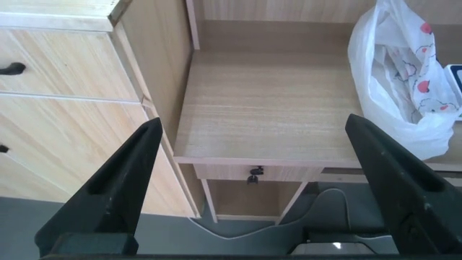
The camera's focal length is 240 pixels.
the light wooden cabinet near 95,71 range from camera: 34.9 cm
